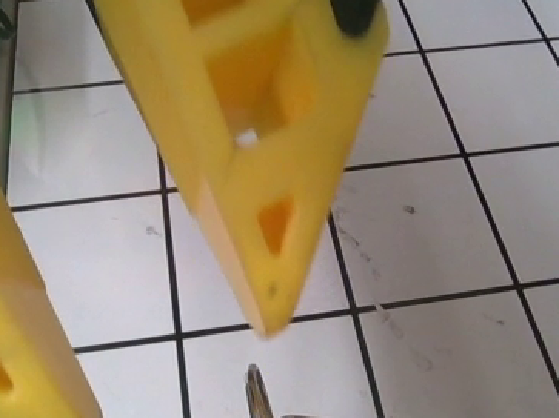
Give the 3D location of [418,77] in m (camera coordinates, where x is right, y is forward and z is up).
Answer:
(0.101, 0.452, 0.095)

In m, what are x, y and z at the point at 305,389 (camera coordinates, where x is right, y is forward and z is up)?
(0.014, 0.319, -0.097)

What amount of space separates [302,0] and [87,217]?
0.33m

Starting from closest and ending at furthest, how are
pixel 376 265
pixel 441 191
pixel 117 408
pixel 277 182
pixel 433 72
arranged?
1. pixel 277 182
2. pixel 117 408
3. pixel 376 265
4. pixel 441 191
5. pixel 433 72

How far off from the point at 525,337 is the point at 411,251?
0.08 m

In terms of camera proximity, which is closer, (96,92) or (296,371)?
(296,371)

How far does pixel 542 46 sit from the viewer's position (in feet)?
1.56

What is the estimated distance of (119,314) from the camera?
1.109 feet

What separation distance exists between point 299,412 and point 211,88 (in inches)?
10.89

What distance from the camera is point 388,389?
32.1 cm

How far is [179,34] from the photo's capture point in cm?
6.2

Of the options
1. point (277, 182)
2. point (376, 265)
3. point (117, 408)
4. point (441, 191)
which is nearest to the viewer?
point (277, 182)

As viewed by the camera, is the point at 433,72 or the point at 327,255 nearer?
the point at 327,255

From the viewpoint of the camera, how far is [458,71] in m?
0.46

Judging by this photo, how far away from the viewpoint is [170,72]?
62 mm

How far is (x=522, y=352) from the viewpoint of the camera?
1.100ft

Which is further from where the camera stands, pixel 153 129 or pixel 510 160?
pixel 510 160

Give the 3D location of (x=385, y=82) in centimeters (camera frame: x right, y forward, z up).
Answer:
(7.6, 44.8, 9.1)

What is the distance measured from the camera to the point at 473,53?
46.9cm

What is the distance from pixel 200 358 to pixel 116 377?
0.05 meters

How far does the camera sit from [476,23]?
488 mm

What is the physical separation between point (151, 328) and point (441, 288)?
0.554 feet
